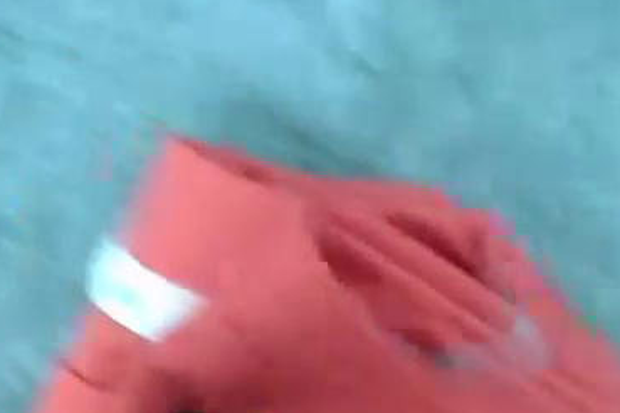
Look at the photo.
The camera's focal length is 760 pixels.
[INFO] the small white tag at 133,294 distance from viewpoint: 13 centimeters
[INFO] object length the small white tag at 133,294: 2 centimeters
[INFO] the small white tag at 133,294 width, estimated: 1 centimeter
